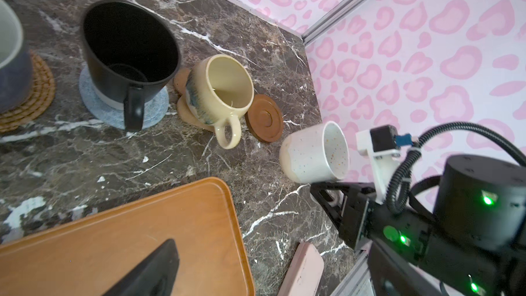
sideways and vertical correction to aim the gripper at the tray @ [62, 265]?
21.6 cm left and 11.4 cm down, roughly.

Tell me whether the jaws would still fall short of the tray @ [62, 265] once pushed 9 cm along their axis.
No.

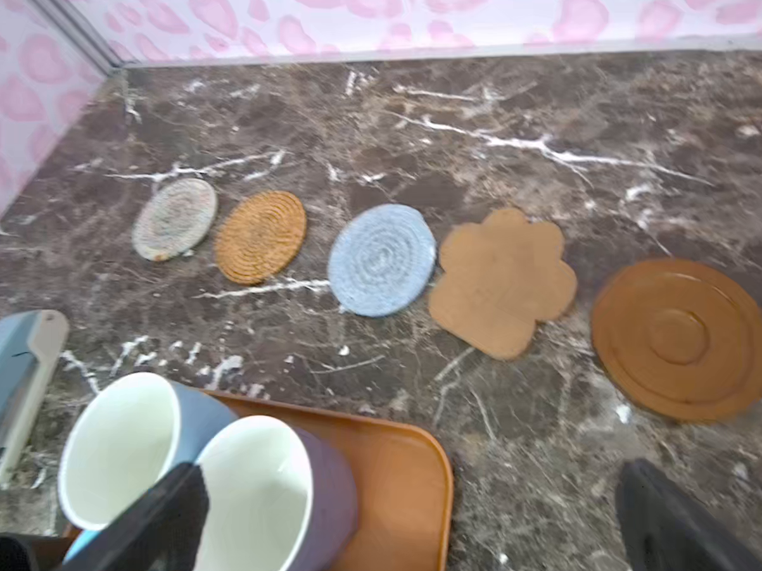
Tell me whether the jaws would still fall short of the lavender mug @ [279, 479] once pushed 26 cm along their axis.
No.

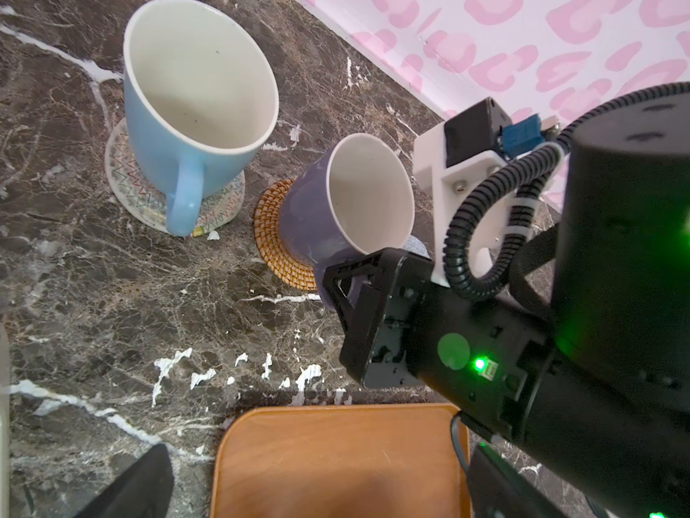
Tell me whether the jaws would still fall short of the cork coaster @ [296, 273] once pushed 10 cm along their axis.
Yes.

